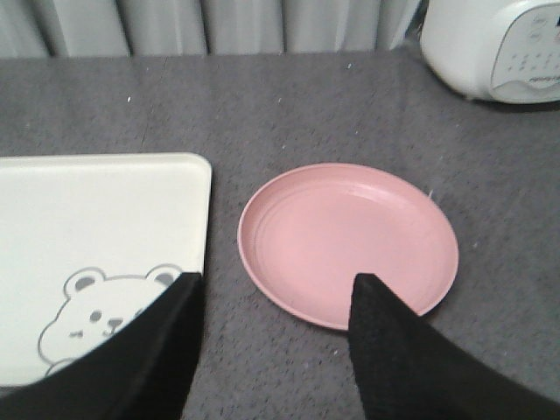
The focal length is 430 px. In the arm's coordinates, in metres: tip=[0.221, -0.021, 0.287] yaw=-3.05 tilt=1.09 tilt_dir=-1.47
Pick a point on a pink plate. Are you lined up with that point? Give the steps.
Pink plate: pixel (325, 223)
Going straight down, the gripper lands: below the picture
Gap right in the picture ≈ 0.048 m
Gap up in the picture ≈ 0.209 m
Picture right, in the arm's axes = (cos(yaw), sin(yaw)) = (cos(-3.05), sin(-3.05)) = (-0.996, -0.091)
Picture up, in the arm's axes = (-sin(yaw), cos(yaw)) = (0.091, -0.996)
Move = gap right * picture right + gap up * picture up = 0.048 * (-0.996, -0.091) + 0.209 * (0.091, -0.996) = (-0.029, -0.213) m
Goal = tip + move = (0.221, -0.021) + (-0.029, -0.213) = (0.192, -0.234) m
Distance to move = sqrt((-0.029)^2 + (-0.213)^2) = 0.215 m
Lined up (within 0.02 m)? 0.215 >= 0.02, so no
